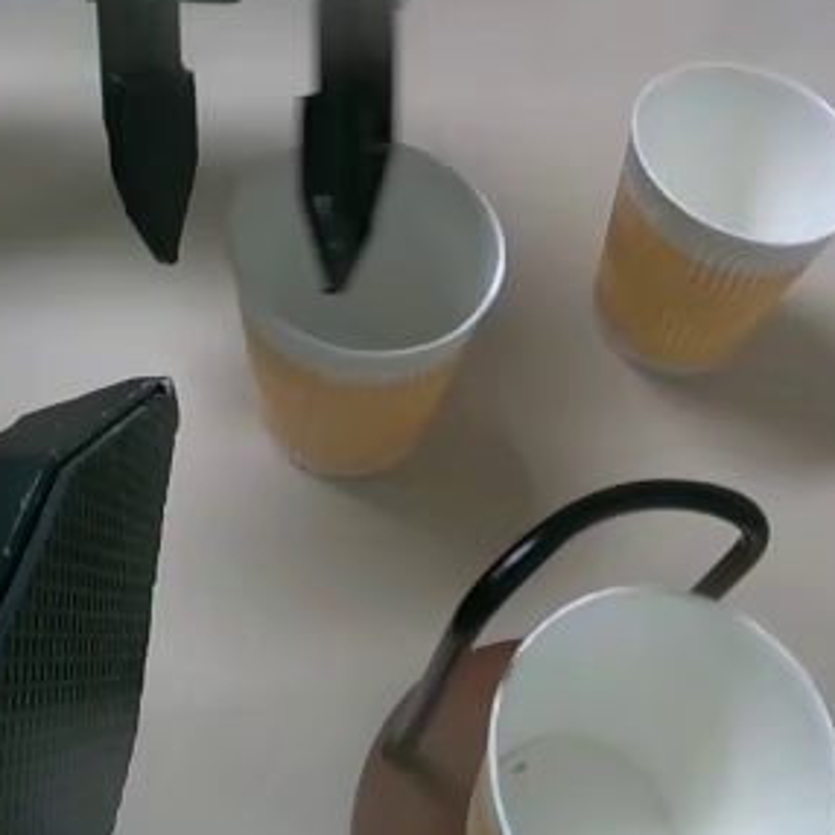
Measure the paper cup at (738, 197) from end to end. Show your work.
Actual size ≈ 9.8 cm
Opposite edges: (699, 370), (767, 74)
Apparent size = √((767 − 699)² + (370 − 74)²) = 304 px
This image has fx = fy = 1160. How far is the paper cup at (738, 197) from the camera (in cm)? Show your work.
Depth = focal length × actual size ÷ apparent size = 1160 × 9.8 ÷ 304 = 37.4 cm
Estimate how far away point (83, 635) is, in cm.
7.7
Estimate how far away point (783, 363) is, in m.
0.40
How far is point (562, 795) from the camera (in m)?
0.30
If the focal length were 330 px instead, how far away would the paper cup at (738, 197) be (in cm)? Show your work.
Depth = focal length × actual size ÷ apparent size = 330 × 9.8 ÷ 304 = 10.6 cm
